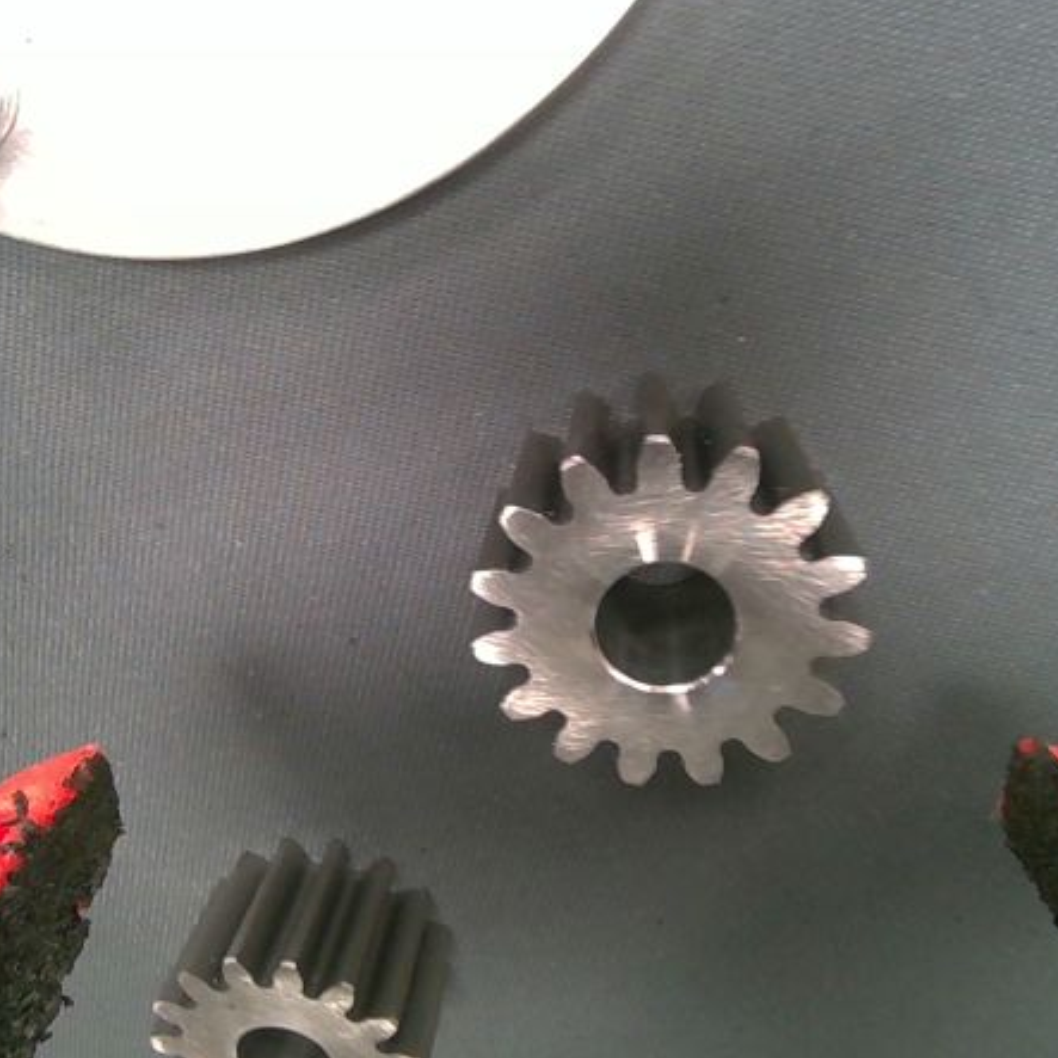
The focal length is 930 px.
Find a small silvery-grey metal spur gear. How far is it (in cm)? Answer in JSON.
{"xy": [302, 997], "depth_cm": 13.0}
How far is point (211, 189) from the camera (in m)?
0.102
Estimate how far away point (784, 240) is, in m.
0.104
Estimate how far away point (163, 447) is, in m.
0.125
